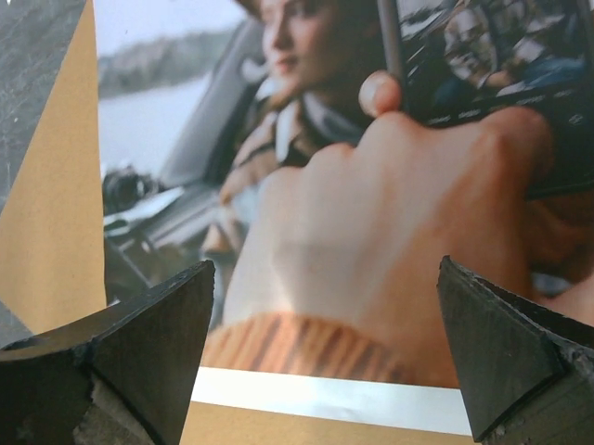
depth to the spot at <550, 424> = 3 in
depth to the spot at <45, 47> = 10 in
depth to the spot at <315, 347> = 7 in
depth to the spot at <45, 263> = 10 in
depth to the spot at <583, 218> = 5 in
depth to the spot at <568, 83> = 5 in
